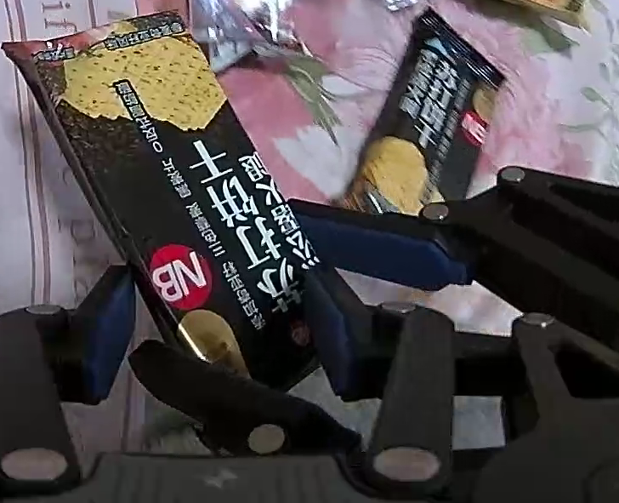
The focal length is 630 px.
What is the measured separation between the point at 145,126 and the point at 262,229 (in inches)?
1.63

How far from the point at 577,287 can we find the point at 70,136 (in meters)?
0.126

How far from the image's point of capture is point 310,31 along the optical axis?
11.31 inches

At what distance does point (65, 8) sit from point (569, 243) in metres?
0.204

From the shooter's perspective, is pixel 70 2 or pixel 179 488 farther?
pixel 70 2

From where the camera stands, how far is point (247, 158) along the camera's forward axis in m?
0.172

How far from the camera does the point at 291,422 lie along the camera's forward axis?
12.4 centimetres

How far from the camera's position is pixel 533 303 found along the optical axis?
14.9 centimetres

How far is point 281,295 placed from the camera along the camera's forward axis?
0.169 meters

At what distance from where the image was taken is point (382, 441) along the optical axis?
0.072 metres

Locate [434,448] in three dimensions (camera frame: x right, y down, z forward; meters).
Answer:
(0.015, 0.023, 0.070)

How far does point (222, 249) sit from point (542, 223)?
0.278 ft

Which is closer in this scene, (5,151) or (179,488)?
(179,488)

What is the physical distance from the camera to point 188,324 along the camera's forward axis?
0.506 ft

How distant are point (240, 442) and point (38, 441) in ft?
0.217

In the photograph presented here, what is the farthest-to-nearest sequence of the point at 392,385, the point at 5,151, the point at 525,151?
the point at 525,151 > the point at 5,151 > the point at 392,385

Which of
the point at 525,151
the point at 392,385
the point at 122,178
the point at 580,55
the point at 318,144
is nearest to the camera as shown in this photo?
the point at 392,385

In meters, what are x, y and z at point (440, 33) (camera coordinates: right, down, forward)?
(0.070, -0.109, 0.310)

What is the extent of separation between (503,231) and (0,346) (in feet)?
0.393

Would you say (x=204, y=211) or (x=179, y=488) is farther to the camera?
(x=204, y=211)

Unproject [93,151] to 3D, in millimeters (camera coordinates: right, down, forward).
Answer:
(-53, -24, 149)

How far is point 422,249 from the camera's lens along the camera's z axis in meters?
0.162

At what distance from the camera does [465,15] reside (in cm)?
33.8
